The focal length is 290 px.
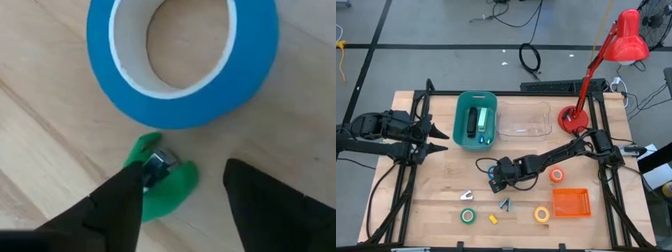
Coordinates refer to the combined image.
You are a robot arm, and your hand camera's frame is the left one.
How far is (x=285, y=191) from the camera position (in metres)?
0.078

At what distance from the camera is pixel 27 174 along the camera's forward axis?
141 mm

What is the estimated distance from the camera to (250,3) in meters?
0.083

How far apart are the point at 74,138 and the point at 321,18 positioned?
105mm

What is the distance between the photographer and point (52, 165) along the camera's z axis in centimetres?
13.5

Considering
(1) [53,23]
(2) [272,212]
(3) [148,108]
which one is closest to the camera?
(2) [272,212]

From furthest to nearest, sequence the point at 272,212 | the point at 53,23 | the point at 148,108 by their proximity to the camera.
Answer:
1. the point at 53,23
2. the point at 148,108
3. the point at 272,212

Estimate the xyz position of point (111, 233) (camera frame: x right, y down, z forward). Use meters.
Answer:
(-0.012, 0.023, 0.060)

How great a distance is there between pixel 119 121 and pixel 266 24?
0.218 feet

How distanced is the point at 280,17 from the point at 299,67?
0.057 ft

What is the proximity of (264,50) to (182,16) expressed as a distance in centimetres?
3.5

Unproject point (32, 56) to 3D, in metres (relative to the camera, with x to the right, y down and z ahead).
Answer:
(-0.063, -0.032, 0.129)

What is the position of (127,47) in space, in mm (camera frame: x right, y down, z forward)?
(-15, -28, 102)

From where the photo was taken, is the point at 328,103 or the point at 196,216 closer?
the point at 328,103

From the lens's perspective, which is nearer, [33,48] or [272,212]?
[272,212]

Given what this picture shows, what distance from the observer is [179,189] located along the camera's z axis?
0.349 ft

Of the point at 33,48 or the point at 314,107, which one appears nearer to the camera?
the point at 314,107

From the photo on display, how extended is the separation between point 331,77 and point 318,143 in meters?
0.021

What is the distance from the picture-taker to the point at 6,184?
147 mm

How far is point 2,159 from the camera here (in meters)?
0.146

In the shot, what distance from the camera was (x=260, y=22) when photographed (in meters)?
0.084

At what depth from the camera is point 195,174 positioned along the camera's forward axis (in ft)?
0.360
